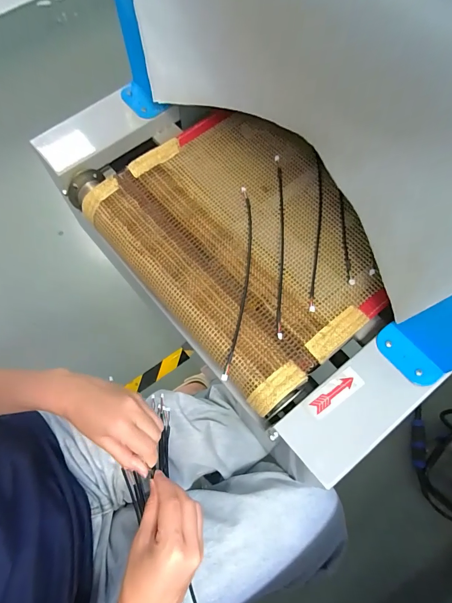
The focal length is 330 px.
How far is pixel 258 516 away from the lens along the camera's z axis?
38.9cm

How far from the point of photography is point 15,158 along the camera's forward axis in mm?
1944

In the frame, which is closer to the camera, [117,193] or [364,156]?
[364,156]

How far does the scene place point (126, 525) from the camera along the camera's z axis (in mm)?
384

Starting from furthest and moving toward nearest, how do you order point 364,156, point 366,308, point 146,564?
1. point 366,308
2. point 364,156
3. point 146,564

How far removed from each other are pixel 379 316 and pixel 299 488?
255mm

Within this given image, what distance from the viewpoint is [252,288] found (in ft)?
1.41

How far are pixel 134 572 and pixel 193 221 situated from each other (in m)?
0.41

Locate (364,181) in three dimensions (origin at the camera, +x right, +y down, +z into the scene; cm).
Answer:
(15.2, -12.6, 39.7)

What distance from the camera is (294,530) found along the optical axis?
15.02 inches

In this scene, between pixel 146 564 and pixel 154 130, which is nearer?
pixel 146 564

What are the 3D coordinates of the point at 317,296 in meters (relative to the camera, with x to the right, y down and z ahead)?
(0.115, -0.001, 0.428)

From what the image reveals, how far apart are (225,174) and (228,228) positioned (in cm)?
9.7

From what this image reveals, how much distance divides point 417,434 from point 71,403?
3.311 ft

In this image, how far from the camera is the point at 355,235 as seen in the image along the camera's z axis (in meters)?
0.47

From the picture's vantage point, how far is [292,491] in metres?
0.42

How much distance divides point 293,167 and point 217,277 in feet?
0.71

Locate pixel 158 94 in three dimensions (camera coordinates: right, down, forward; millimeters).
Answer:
(-97, -283, 523)

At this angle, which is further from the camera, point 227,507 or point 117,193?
point 117,193

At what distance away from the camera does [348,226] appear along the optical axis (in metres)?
0.47

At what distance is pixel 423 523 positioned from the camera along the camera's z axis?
2.683ft

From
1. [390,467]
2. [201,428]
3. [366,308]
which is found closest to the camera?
[366,308]
